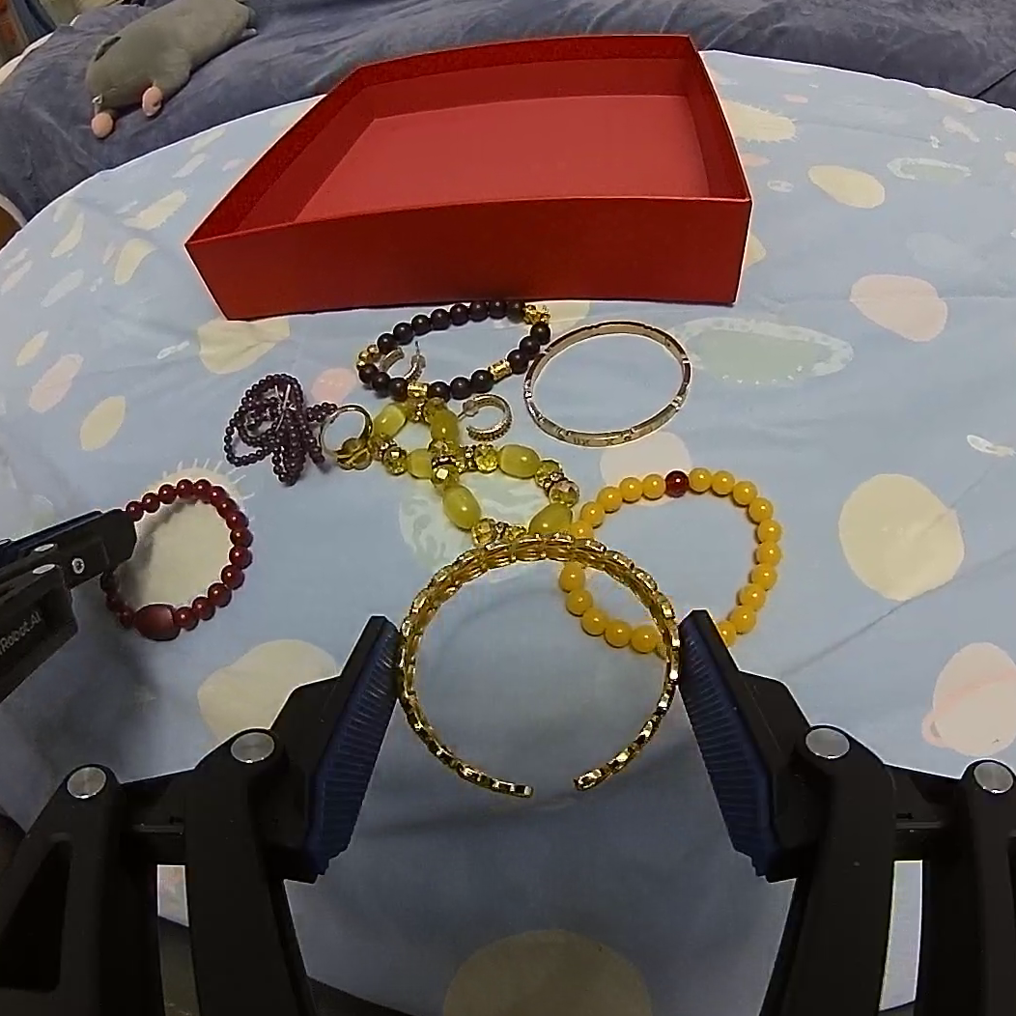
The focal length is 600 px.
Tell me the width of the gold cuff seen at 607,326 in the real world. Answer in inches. about 2.5 in
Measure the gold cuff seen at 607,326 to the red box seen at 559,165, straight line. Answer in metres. about 0.142 m
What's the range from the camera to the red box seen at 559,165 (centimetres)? about 30.5 cm
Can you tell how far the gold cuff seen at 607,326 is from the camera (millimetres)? about 227 mm
